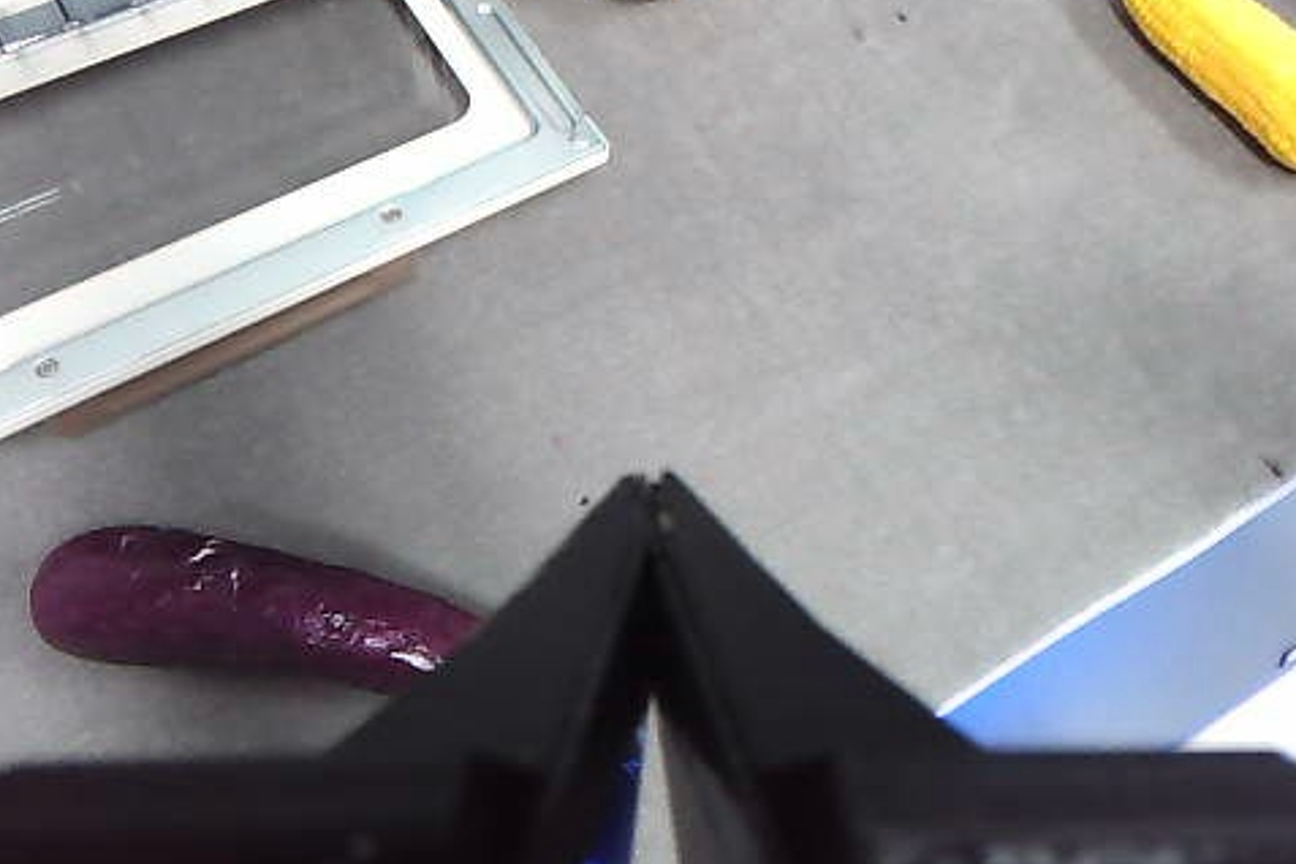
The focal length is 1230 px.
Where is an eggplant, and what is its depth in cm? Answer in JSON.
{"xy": [251, 604], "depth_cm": 38.8}
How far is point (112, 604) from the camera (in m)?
0.386
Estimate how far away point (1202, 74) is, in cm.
55.6
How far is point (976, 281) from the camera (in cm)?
51.2
